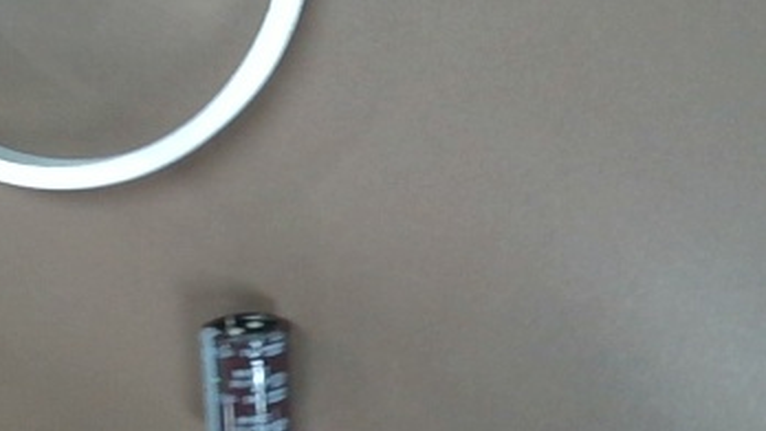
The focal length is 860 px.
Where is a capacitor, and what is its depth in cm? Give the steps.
Pixel: (245, 350)
Edges: (206, 391), (290, 389)
Size in pixels = √((290 − 206)² + (391 − 389)²) = 84 px
Real size ≈ 2.8 cm
Distance from the camera = focal length × real size ÷ size in pixels = 860 × 2.8 ÷ 84 = 28.7 cm
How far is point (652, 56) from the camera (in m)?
0.275
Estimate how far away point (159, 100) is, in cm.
28.9
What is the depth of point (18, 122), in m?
0.294
